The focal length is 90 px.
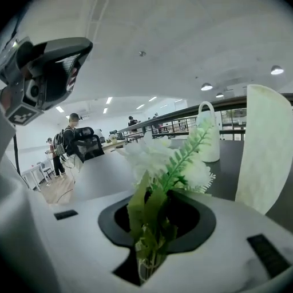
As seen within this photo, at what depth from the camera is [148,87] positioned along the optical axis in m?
3.07

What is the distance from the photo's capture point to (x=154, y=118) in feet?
3.63

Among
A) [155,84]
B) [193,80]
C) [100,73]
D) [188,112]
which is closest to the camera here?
[188,112]

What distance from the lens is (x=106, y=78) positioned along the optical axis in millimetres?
2246

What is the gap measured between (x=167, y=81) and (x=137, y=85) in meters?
1.64

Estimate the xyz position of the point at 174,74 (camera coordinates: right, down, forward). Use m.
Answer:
(1.291, -3.622, 3.385)

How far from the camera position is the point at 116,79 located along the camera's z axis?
242.1 cm

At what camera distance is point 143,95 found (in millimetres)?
3125

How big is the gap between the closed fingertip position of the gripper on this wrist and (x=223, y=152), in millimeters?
410

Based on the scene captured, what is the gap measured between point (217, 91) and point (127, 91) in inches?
243.54

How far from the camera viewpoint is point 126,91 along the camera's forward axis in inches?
107.61

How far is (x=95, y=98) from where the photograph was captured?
2.32 meters

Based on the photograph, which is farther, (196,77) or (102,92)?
(196,77)

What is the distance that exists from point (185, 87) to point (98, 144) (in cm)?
532.9

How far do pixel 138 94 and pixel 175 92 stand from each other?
2158mm

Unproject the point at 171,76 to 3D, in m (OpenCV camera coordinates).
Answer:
(1.122, -3.439, 3.359)

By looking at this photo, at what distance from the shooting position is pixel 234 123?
4673 millimetres

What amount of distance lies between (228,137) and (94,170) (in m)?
9.38

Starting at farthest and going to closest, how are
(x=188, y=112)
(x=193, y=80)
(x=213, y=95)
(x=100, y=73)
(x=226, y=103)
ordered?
(x=213, y=95)
(x=193, y=80)
(x=100, y=73)
(x=188, y=112)
(x=226, y=103)

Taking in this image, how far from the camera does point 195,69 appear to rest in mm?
2905

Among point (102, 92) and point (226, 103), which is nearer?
point (226, 103)

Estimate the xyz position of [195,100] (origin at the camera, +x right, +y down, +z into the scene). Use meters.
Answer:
(3.500, -3.357, 5.100)

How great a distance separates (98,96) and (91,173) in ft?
9.26

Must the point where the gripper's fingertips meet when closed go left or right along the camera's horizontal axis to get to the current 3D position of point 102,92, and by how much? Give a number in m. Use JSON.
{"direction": "left", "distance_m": 1.461}

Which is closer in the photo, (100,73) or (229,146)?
(229,146)

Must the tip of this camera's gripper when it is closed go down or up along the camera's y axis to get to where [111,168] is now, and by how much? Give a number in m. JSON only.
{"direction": "down", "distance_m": 0.072}

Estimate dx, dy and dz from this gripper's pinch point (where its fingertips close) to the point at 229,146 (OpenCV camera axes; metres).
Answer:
(0.436, -0.046, 0.229)
